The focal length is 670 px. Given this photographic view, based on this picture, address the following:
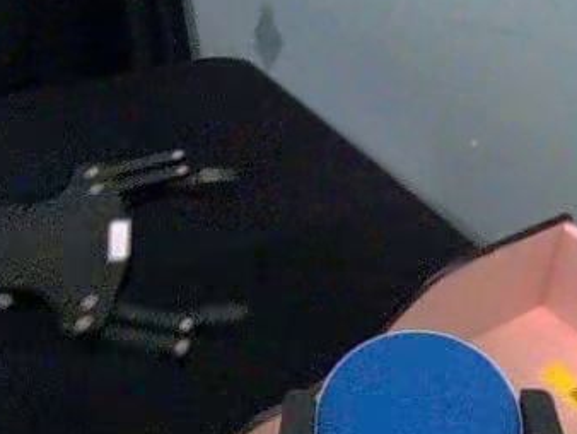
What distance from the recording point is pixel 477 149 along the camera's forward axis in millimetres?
501

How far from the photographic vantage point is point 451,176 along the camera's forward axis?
1.780ft

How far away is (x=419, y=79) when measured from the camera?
21.20 inches

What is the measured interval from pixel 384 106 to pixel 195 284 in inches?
9.19

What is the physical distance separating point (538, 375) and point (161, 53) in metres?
0.76

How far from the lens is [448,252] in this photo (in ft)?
1.72

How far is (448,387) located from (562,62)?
311 millimetres

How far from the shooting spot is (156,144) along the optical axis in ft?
2.17

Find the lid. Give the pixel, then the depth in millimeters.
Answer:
(415, 426), 151 millimeters

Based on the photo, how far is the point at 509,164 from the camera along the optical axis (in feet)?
1.55

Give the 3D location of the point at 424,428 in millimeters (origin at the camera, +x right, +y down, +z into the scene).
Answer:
(31, 48, 150)

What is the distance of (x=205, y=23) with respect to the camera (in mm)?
918

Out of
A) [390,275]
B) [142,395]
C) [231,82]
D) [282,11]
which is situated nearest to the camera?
[142,395]

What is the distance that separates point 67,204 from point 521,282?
22.2cm

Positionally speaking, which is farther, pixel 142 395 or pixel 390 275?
pixel 390 275

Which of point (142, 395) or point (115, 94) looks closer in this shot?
point (142, 395)

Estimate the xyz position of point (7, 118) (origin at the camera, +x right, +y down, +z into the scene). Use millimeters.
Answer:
(-274, -98, 707)

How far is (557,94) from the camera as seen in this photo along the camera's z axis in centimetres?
41.1
